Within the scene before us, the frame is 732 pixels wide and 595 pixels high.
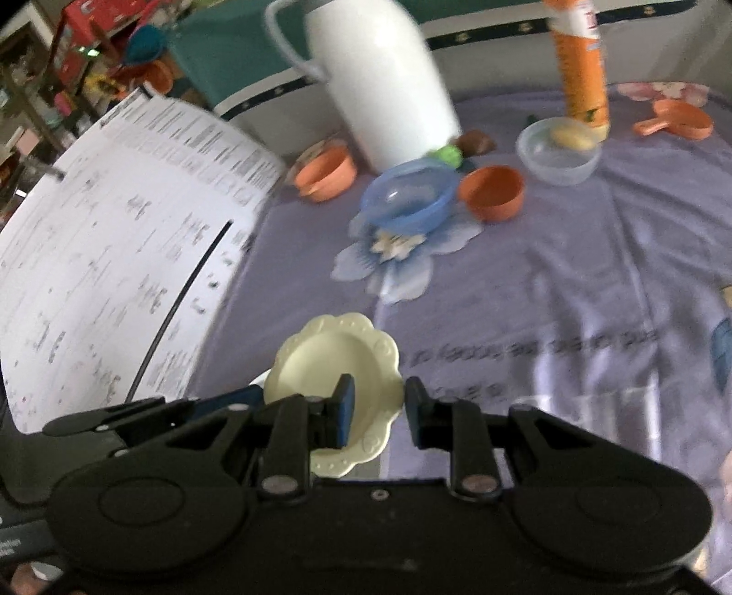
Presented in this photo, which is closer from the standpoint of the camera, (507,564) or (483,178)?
(507,564)

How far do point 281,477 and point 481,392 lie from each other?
0.658 ft

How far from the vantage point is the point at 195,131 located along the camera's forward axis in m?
0.570

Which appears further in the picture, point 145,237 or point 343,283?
point 145,237

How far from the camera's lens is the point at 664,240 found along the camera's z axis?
218 millimetres

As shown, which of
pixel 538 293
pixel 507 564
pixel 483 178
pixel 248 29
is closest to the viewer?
pixel 507 564

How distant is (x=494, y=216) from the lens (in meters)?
0.303

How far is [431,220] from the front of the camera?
32.2 cm

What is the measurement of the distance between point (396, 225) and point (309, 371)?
7.41 inches

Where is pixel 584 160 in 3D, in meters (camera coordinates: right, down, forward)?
(0.233, -0.158, 0.308)

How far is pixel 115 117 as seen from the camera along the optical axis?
490mm

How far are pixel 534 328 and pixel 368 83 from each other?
32.5 centimetres

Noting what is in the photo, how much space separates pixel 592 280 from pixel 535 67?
0.338 metres

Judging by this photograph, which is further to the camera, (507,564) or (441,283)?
(441,283)

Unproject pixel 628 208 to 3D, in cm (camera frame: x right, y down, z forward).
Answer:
(24.2, -9.0, 25.4)

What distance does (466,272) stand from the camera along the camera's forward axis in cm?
30.2

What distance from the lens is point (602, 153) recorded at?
0.994 feet

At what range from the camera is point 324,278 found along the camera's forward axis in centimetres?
38.6

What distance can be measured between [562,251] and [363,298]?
0.640ft

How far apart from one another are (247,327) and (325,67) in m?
0.337

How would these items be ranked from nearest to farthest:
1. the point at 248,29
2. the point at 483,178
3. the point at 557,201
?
the point at 557,201
the point at 483,178
the point at 248,29

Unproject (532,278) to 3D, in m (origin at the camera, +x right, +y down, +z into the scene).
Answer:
(0.131, -0.020, 0.267)

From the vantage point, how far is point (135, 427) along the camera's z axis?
0.468ft
